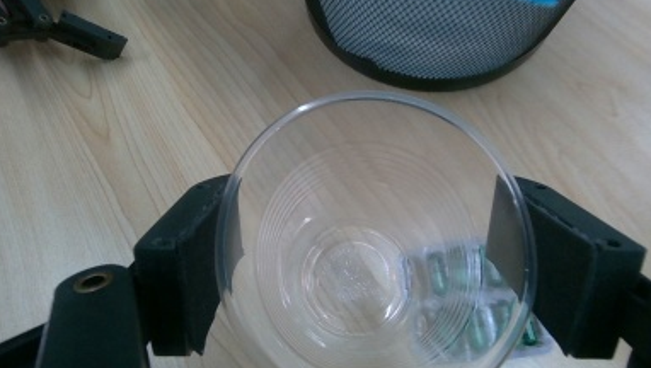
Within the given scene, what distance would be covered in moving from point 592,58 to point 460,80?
0.101m

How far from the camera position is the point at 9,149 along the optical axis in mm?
251

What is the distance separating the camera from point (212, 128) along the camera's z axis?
24.8cm

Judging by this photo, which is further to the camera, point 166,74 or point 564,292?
point 166,74

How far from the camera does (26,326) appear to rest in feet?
0.676

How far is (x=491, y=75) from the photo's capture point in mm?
241

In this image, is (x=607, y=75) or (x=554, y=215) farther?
(x=607, y=75)

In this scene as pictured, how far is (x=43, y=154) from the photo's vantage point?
24.8 cm

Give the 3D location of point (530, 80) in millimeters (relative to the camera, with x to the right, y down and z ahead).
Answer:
(140, -70, 247)

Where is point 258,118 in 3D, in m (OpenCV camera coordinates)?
(-0.045, -0.044, 0.248)

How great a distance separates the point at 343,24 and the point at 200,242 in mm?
199

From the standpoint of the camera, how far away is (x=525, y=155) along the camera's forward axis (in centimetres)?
22.7

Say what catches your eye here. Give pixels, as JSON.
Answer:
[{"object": "clear plastic cup", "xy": [372, 246]}]

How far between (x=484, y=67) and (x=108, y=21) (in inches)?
11.30

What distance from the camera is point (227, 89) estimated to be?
259mm

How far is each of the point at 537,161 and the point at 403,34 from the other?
0.113 meters

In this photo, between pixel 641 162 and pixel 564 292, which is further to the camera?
pixel 641 162

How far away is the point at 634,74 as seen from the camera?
245 millimetres
